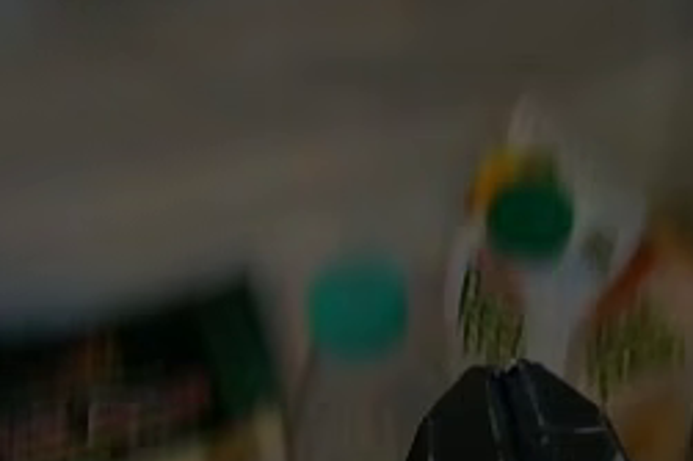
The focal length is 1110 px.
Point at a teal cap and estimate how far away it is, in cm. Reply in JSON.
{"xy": [354, 296], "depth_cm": 32.2}
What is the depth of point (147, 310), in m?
0.384
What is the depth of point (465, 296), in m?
0.375
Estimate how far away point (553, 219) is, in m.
0.344
